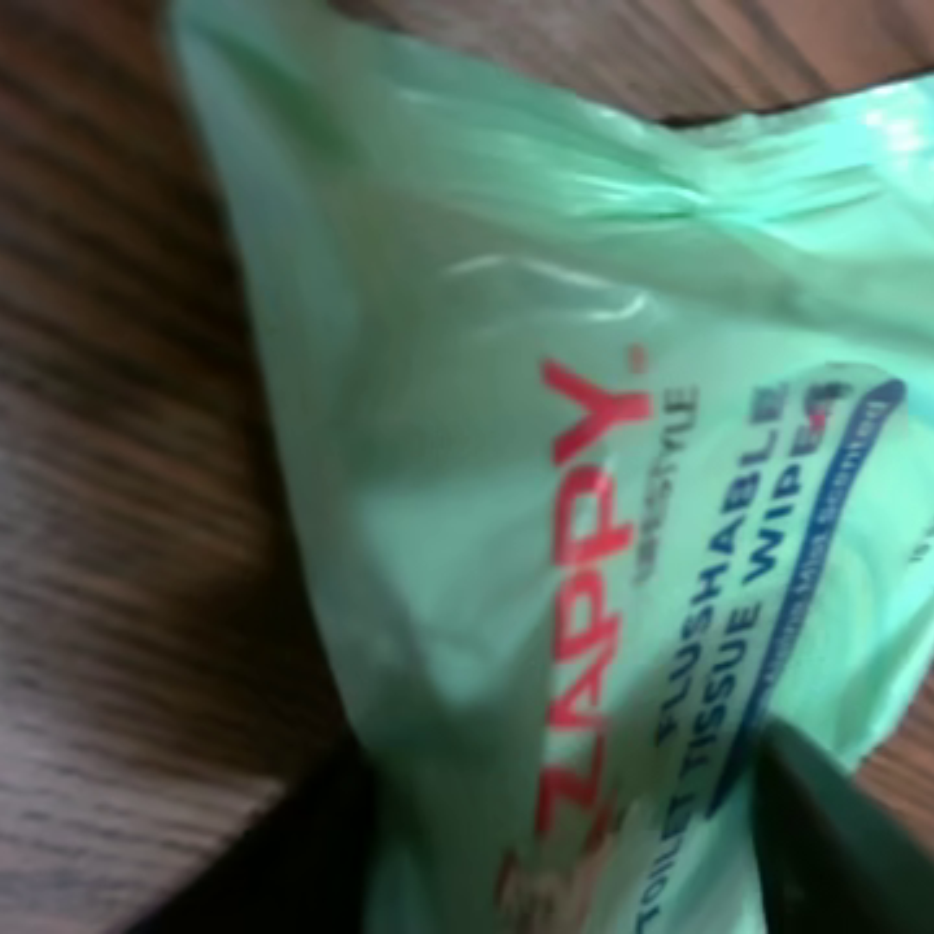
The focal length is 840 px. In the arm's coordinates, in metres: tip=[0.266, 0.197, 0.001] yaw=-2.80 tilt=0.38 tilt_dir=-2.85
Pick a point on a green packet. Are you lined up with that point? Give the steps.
Green packet: pixel (647, 341)
Where the gripper would land: (566, 772)
Offset right in the picture ~ 0.005 m
Offset up in the picture ~ 0.051 m
Picture right, in the arm's axes = (cos(yaw), sin(yaw)) = (cos(-2.80), sin(-2.80)) = (-0.942, -0.335)
Picture up, in the arm's axes = (-sin(yaw), cos(yaw)) = (0.335, -0.942)
Move = offset right * picture right + offset up * picture up = 0.005 * (-0.942, -0.335) + 0.051 * (0.335, -0.942) = (0.012, -0.050) m
Goal = tip + move = (0.266, 0.197) + (0.012, -0.050) = (0.278, 0.147) m
Distance to move = sqrt(0.012**2 + (-0.050)**2) = 0.051 m
Lined up (within 0.02 m)? 0.051 >= 0.02, so no
